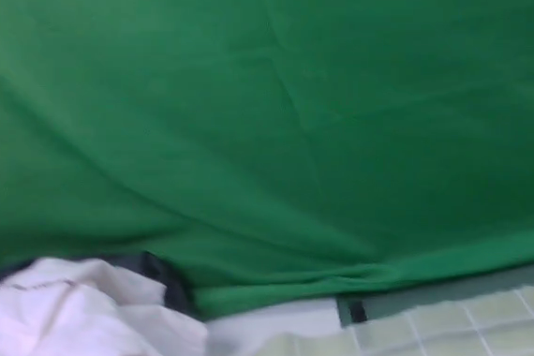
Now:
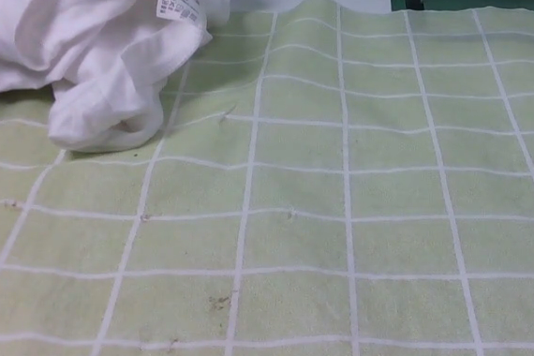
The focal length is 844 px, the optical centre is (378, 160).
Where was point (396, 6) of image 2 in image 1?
[344, 321]
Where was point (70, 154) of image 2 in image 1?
out of view
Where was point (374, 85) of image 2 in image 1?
out of view
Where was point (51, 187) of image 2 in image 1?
out of view
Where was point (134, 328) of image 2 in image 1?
out of view
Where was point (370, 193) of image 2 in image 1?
out of view
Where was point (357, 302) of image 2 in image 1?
out of view
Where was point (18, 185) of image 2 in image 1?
out of view
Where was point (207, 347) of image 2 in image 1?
out of view
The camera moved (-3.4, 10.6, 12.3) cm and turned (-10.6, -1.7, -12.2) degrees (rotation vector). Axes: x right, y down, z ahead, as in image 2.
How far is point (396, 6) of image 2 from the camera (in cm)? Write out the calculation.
Match in image 1: (344, 321)
Lens distortion: small
Corrected for the turn = (344, 321) rotated by (10.6, 1.7, 12.2) degrees = (353, 156)
Disparity in y = 156 - 6 = 150 px
Pixels from centre = 156 - 160 = -4 px
Depth = (focal length * move down - pixels from centre * move ahead) / disparity = (844 * 10.6 - (-4) * 12.3) / 150 = (8946.4 - (-49.2)) / 150 = 8995.6 / 150 = 60.0 cm
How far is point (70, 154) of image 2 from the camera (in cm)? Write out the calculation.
Match in image 1: out of view, so can't triangulate
Depth ~ 41.3 cm
